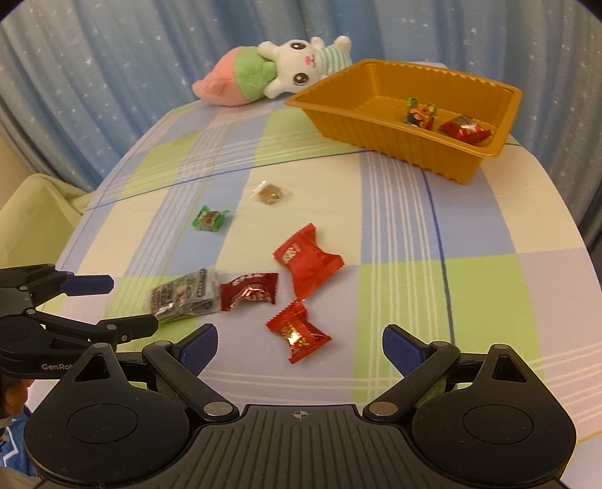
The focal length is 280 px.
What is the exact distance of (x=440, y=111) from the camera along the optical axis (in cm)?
35.0

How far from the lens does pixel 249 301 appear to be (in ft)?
0.814

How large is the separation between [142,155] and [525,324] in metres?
0.728

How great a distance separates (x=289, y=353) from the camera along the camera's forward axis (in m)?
0.210

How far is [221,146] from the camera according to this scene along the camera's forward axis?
1.454ft

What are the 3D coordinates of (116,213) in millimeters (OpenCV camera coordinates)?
(-331, -85, 427)

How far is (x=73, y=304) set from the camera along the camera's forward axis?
321mm

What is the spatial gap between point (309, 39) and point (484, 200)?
62.0 cm

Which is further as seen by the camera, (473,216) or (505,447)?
(473,216)

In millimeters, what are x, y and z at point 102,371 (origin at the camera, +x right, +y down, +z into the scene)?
(-64, 36, 70)

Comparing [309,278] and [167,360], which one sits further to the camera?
[309,278]

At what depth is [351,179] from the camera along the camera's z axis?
1.016 feet

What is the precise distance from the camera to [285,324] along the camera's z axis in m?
0.213

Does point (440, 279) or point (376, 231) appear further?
point (376, 231)

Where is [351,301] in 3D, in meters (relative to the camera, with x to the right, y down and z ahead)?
(0.041, 0.033, 0.224)

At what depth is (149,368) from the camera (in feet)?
0.254

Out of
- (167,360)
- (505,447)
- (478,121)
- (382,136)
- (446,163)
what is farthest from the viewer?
(478,121)

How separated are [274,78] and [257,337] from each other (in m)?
0.503

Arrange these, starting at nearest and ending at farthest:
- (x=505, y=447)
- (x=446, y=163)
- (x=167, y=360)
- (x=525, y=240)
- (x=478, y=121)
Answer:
(x=505, y=447)
(x=167, y=360)
(x=525, y=240)
(x=446, y=163)
(x=478, y=121)

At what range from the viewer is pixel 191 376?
0.070m

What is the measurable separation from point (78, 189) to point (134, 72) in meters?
0.759

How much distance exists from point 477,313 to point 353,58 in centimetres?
77.1

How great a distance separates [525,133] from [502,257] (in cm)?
74.2
